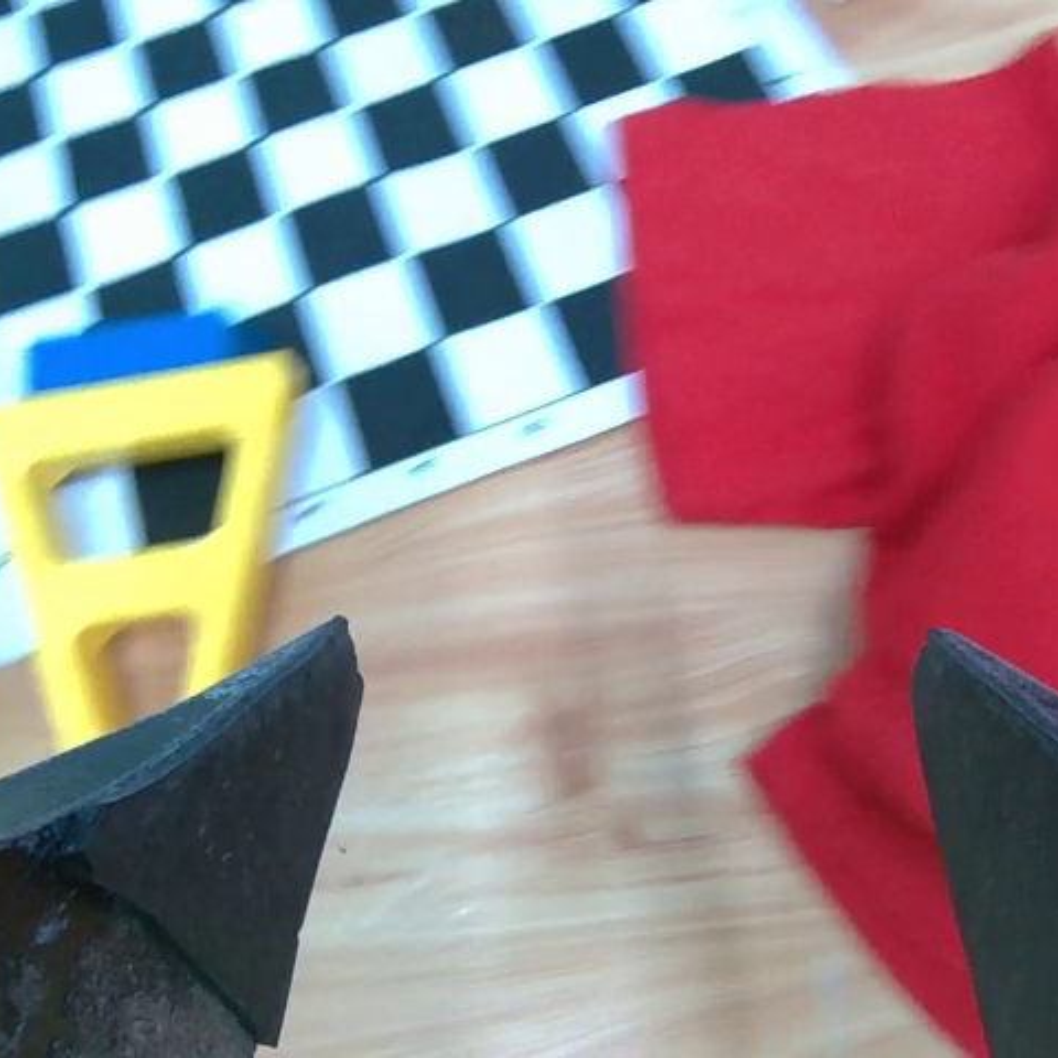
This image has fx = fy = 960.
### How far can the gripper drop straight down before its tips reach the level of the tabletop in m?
The drop is 0.125 m.

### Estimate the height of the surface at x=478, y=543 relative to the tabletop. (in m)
It's 0.000 m up.

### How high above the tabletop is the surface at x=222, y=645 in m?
It's 0.021 m up.

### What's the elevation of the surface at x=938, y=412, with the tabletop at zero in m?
Its height is 0.024 m.

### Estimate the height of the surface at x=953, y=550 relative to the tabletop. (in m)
Its height is 0.039 m.

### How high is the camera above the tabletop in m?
The camera is at 0.270 m.

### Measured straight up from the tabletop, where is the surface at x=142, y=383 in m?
Its height is 0.033 m.

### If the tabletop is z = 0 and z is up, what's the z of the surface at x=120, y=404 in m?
It's 0.032 m up.

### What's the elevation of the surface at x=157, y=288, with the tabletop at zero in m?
Its height is 0.000 m.

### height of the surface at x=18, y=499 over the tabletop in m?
It's 0.026 m up.

